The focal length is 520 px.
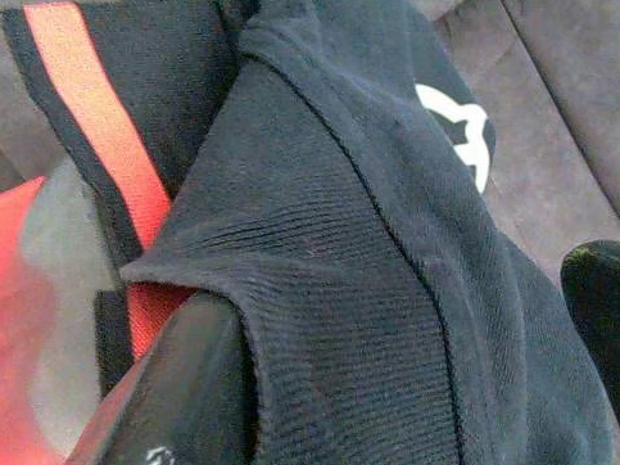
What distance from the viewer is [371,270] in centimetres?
10.0

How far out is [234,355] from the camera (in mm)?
71

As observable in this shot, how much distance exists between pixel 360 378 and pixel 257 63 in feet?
0.243

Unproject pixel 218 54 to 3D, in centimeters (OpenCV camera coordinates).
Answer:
(-2.1, -4.2, 12.8)

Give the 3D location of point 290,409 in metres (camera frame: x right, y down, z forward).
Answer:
(-0.003, 0.025, 0.075)

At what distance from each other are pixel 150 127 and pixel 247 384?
0.065m

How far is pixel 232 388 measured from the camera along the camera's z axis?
69 mm

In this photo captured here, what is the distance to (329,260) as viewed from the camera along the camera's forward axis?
0.097 metres

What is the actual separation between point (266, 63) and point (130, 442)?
0.086 metres

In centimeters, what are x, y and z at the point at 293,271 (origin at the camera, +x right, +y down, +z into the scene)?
(-0.3, 0.7, 8.9)

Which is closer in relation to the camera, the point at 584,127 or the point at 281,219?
the point at 281,219

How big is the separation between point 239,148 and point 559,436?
0.099 m

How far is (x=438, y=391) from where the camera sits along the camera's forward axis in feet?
0.309

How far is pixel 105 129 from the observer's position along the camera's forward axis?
111mm

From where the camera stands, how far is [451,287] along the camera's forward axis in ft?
0.346

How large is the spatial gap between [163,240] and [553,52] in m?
0.916

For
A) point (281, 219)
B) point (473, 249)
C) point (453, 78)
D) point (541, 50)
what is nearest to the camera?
point (281, 219)

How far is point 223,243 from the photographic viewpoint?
0.296 feet

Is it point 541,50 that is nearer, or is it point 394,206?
point 394,206

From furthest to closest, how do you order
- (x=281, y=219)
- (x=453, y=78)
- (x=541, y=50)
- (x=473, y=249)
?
(x=541, y=50) > (x=453, y=78) > (x=473, y=249) > (x=281, y=219)

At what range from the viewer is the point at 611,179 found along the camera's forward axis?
89.3cm

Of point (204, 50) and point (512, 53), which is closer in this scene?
point (204, 50)

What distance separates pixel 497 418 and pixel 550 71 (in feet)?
2.912
